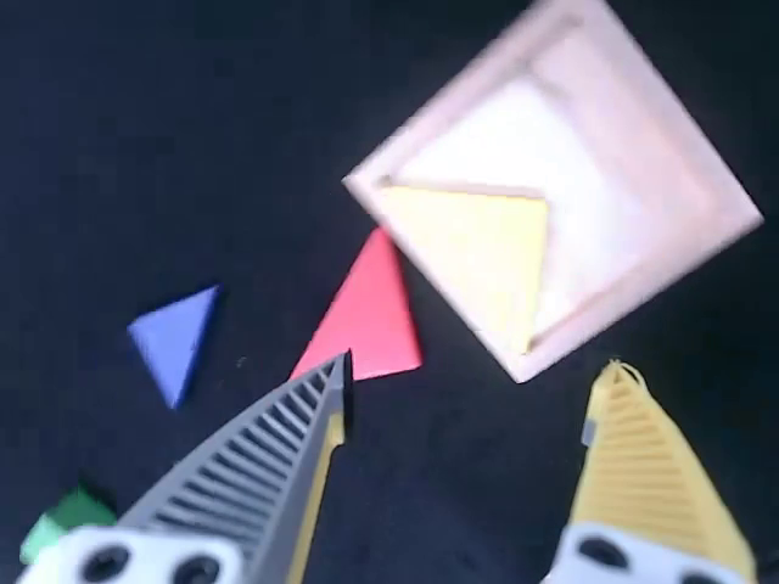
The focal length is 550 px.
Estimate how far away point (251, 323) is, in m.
0.27
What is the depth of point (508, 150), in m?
0.24
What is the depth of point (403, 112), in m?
0.24
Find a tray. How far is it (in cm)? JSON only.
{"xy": [682, 164], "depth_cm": 23.0}
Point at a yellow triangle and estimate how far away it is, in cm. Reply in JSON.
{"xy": [481, 250], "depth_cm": 23.9}
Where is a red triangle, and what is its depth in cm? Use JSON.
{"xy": [366, 323], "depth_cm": 25.6}
